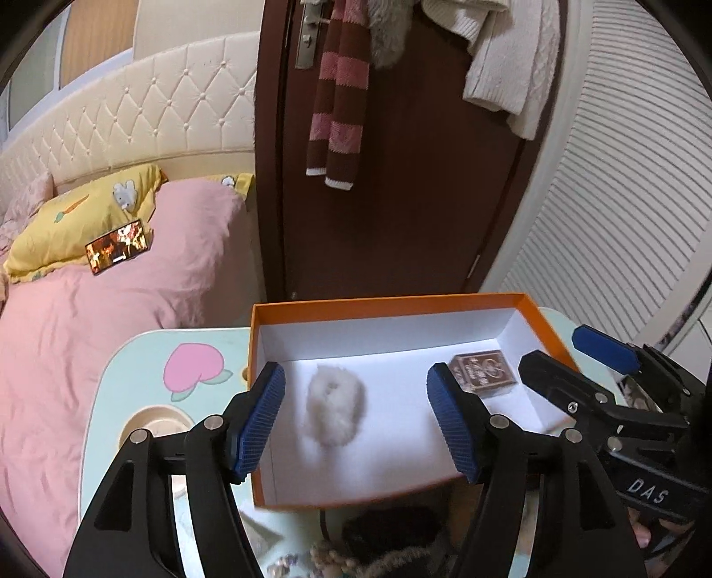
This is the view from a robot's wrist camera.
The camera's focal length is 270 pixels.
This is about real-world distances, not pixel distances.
The direct distance between the spot at column 488, row 401 and the spot at column 164, row 134 works out to 36.0 inches.
Of the spot at column 164, row 134 and the spot at column 275, row 271, the one with the larger depth is the spot at column 275, row 271.
Of the spot at column 317, row 343 and the spot at column 384, row 159, the one sitting further away is the spot at column 384, row 159.
The range from the camera to the spot at column 391, row 379 is 8.6 inches.
